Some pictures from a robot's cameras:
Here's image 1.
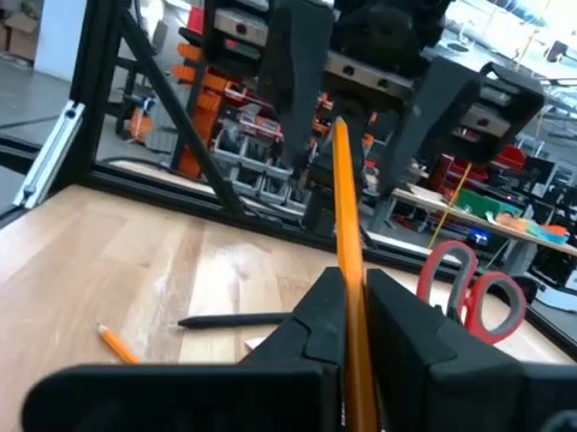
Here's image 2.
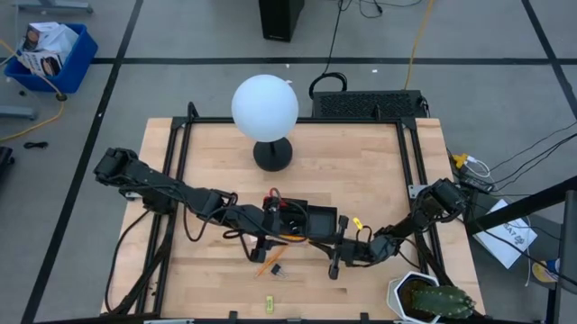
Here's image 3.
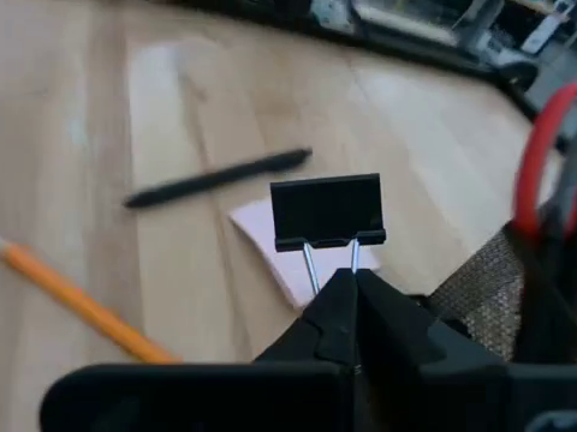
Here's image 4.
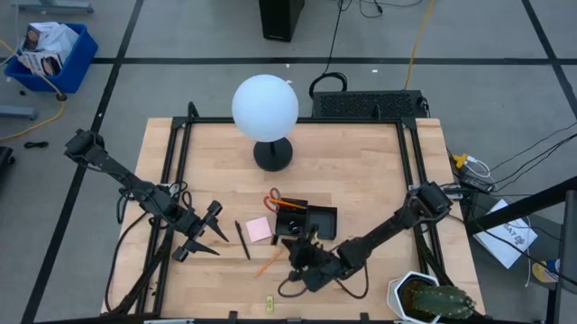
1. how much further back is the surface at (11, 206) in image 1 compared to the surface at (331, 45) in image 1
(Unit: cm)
21.8 cm.
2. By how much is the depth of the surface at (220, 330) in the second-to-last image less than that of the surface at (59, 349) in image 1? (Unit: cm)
7.4 cm.
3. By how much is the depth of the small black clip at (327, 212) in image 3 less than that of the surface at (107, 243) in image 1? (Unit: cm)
30.6 cm.
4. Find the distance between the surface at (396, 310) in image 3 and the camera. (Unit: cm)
7.6 cm.
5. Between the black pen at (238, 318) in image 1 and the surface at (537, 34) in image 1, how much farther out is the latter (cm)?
391.6 cm.
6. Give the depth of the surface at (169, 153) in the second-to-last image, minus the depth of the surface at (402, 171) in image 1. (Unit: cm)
9.7 cm.
